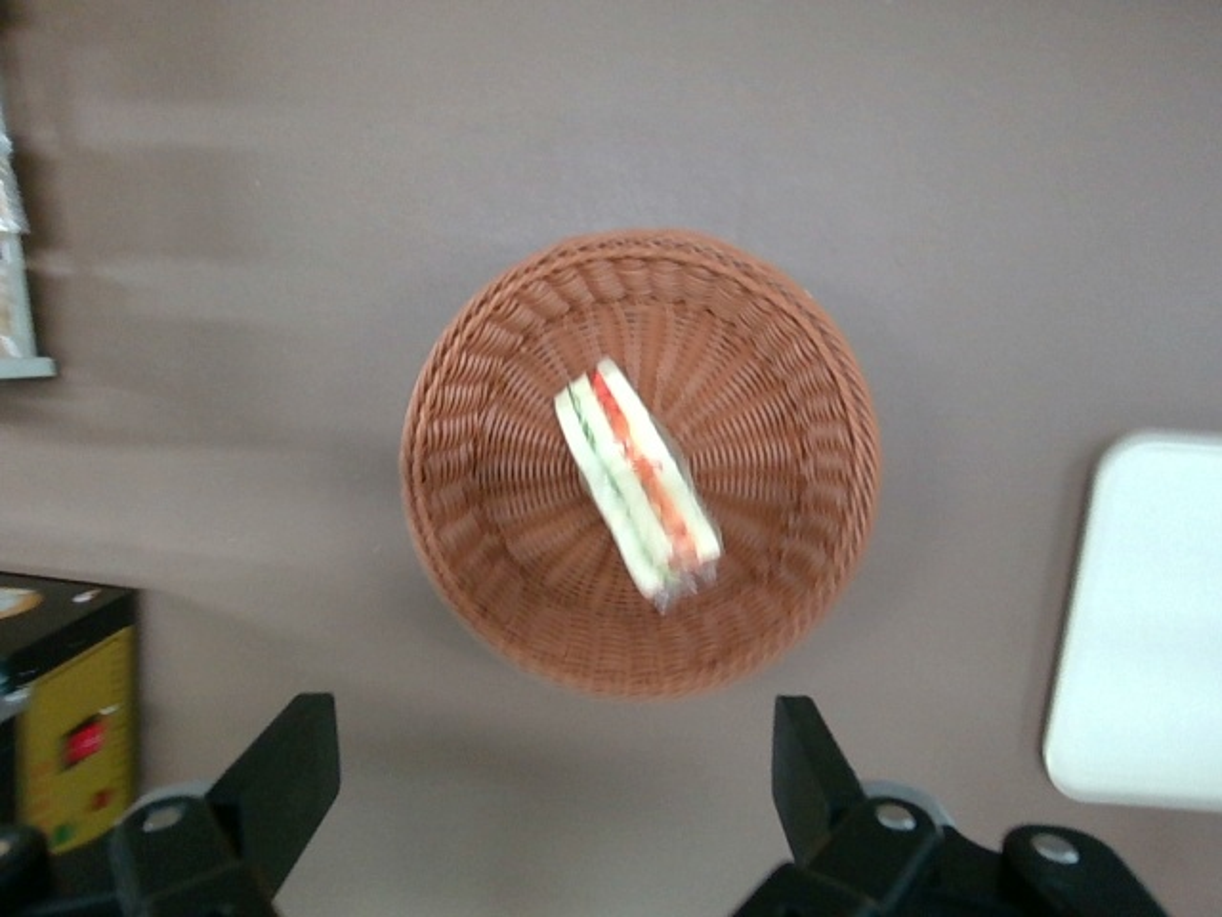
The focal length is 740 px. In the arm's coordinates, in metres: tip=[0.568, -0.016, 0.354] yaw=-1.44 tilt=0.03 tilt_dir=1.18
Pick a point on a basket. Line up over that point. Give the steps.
Basket: at (728, 348)
Where the gripper would land: (603, 492)
Error right in the picture ≈ 0.078 m
Error up in the picture ≈ 0.080 m
Picture right, in the arm's axes = (cos(yaw), sin(yaw)) = (cos(-1.44), sin(-1.44)) = (0.130, -0.991)
Picture up, in the arm's axes = (-sin(yaw), cos(yaw)) = (0.991, 0.130)
Move = error right × picture right + error up × picture up = 0.078 × (0.130, -0.991) + 0.080 × (0.991, 0.130) = (0.089, -0.067) m
Target = tip + move = (0.568, -0.016) + (0.089, -0.067) = (0.657, -0.083) m
Length of the move = √(0.089² + (-0.067)²) = 0.111 m
Already lined up (within 0.02 m)? 0.111 ≥ 0.02, so no
